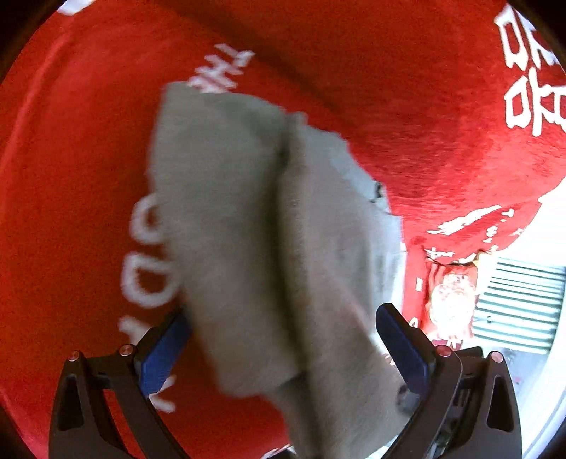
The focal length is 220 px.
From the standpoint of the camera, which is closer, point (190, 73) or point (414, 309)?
point (190, 73)

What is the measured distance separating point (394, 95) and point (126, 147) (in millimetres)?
232

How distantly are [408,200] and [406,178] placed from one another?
8.8cm

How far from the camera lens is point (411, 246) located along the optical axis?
2.001ft

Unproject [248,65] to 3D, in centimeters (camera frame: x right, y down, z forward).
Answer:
(-3.5, -17.1, 16.2)

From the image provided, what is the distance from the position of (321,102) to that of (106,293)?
265mm

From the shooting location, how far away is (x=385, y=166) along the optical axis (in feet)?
0.973

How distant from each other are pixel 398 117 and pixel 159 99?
0.229 meters

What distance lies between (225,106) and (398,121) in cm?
18.5

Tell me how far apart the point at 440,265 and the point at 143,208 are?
1.046 m

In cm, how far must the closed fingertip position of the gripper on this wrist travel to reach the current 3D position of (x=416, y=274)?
69.6

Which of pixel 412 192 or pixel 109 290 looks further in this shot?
pixel 412 192

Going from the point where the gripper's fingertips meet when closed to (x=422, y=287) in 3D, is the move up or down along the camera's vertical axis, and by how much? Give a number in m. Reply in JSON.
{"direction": "down", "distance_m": 0.163}

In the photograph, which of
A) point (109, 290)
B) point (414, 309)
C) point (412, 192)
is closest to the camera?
point (109, 290)

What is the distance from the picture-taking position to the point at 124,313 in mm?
101

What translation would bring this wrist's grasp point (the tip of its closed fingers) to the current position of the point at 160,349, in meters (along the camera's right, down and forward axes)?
(-0.050, 0.010, -0.060)

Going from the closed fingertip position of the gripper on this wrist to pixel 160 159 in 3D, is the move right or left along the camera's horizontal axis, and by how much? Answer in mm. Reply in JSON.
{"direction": "left", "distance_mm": 70}

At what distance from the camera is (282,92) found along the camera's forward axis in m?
0.195

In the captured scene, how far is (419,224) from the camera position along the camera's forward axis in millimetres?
485

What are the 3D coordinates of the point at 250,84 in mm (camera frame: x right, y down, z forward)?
(-32, -148, 168)

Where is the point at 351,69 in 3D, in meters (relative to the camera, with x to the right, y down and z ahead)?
(0.062, -0.154, 0.146)

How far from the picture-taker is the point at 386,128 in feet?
0.698

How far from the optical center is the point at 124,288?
103mm

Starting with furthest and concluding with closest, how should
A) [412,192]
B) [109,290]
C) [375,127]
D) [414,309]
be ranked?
[414,309] > [412,192] > [375,127] > [109,290]

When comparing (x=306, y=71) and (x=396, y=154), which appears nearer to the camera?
(x=306, y=71)

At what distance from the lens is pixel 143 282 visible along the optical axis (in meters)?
0.110

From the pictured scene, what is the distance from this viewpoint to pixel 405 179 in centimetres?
31.2
